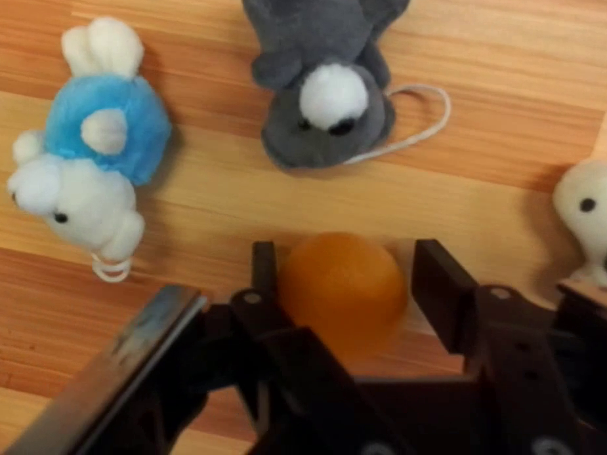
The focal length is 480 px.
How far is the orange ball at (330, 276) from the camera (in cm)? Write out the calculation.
True size ~ 4.3 cm
Opposite edges: (293, 246), (397, 330)
Apparent size = sqrt((397 - 293)**2 + (330 - 246)**2) = 134 px
Depth = focal length * true size / apparent size = 480 * 4.3 / 134 = 15.4 cm
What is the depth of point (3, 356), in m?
0.208
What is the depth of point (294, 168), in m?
0.181
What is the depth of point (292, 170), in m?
0.182
